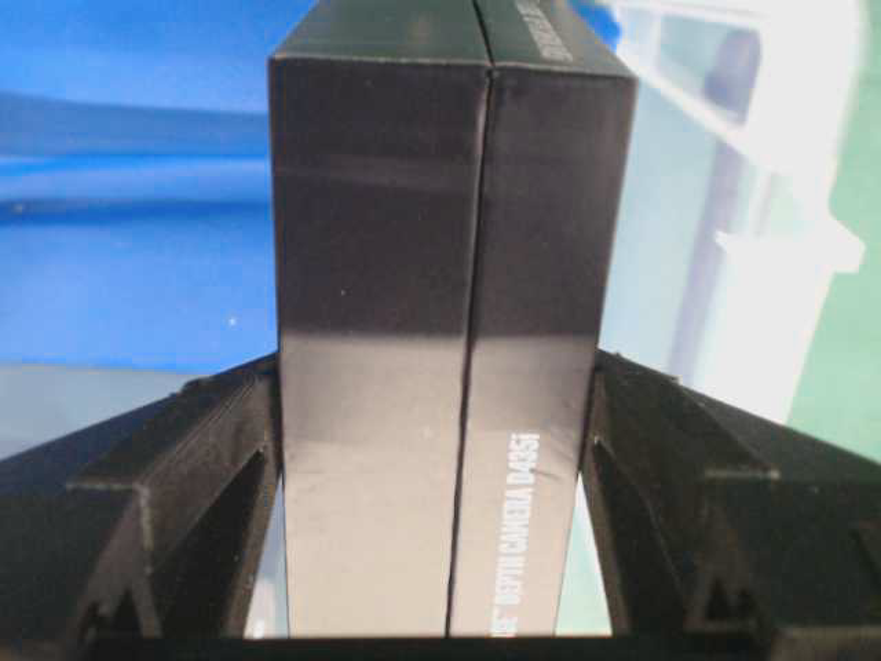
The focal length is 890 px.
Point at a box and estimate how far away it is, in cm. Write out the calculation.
Location: (448, 276)
Opposite edges: (278, 318), (600, 318)
Apparent span = 600 - 278 = 322 px
Real span ~ 5.0 cm
Depth = focal length * real span / apparent span = 890 * 5.0 / 322 = 13.8 cm
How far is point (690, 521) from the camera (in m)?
0.11
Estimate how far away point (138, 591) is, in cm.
10.0
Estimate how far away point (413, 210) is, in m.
0.13
